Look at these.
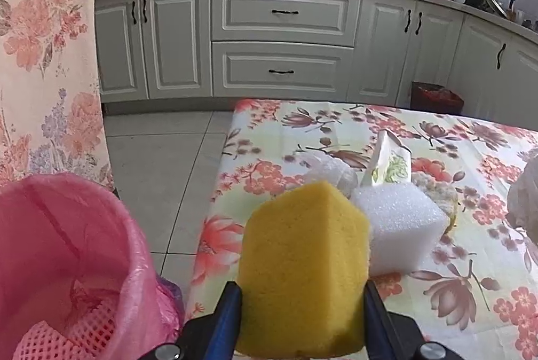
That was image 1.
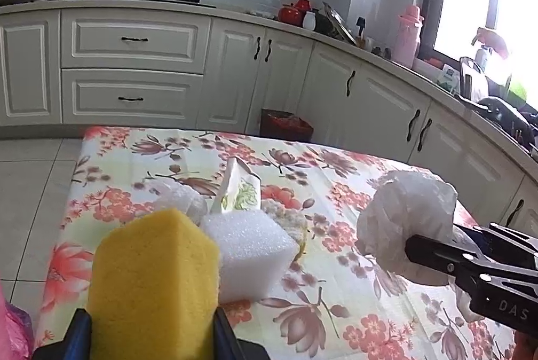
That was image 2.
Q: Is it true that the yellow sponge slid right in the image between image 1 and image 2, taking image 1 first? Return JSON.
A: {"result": "no"}
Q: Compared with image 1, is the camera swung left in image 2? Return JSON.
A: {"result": "no"}
